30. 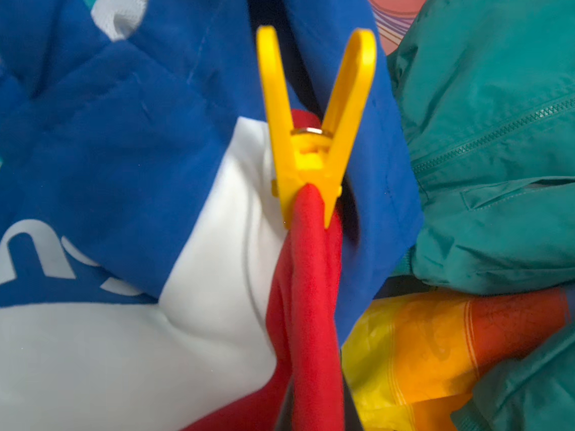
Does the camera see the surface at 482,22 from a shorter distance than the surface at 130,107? No.
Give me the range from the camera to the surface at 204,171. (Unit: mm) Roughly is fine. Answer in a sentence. Looking through the camera, the surface at 204,171 is about 129 mm away.
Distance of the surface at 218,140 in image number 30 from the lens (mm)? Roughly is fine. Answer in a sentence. The surface at 218,140 in image number 30 lies at roughly 129 mm from the camera.
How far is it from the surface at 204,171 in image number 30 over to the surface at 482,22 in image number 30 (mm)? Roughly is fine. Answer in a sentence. distance from the surface at 204,171 in image number 30 to the surface at 482,22 in image number 30 is roughly 307 mm
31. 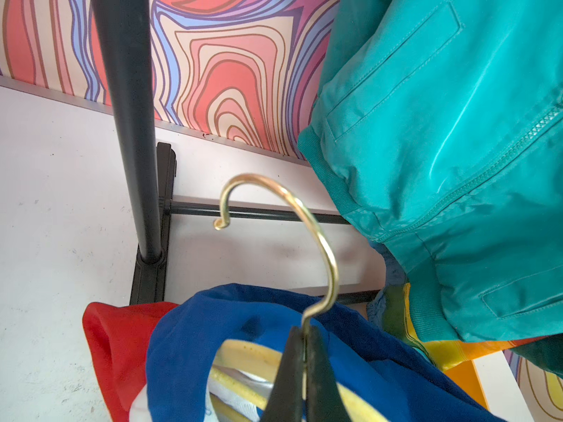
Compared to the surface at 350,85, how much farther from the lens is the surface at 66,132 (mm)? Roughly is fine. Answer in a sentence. Behind the surface at 350,85, at a greater camera distance, sits the surface at 66,132, by 231 mm.
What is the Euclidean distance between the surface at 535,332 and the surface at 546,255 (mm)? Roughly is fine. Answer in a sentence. Measured point to point, the surface at 535,332 and the surface at 546,255 are 61 mm apart.
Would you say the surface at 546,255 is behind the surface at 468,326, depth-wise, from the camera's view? No.
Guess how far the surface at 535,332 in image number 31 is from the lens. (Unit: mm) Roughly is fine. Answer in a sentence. Measured from the camera, the surface at 535,332 in image number 31 is 182 mm away.
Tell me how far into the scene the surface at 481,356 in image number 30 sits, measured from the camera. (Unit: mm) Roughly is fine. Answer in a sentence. Seen from the camera, the surface at 481,356 in image number 30 lies at a depth of 216 mm.
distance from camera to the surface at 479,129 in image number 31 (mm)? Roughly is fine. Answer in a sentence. Looking through the camera, the surface at 479,129 in image number 31 is about 187 mm away.
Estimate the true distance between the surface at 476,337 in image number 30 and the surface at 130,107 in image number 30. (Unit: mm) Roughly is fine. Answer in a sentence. distance from the surface at 476,337 in image number 30 to the surface at 130,107 in image number 30 is roughly 232 mm
